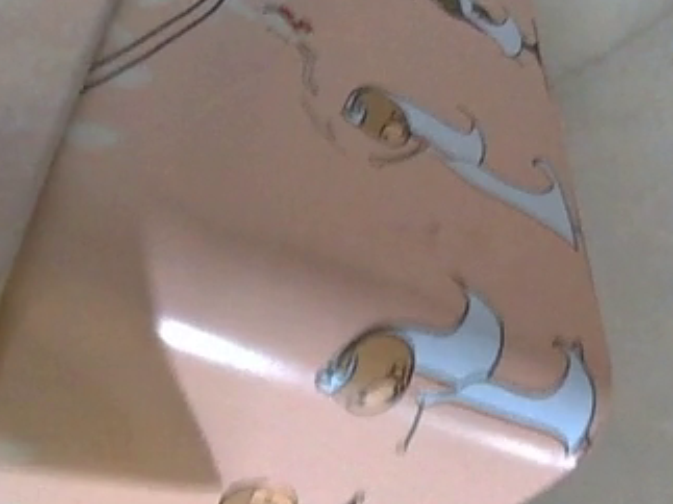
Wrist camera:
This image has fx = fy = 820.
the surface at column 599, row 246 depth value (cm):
17.1
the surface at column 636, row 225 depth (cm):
16.4
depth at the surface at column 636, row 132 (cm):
16.8
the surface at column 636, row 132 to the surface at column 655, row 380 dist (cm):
5.2
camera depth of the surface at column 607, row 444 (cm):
16.3
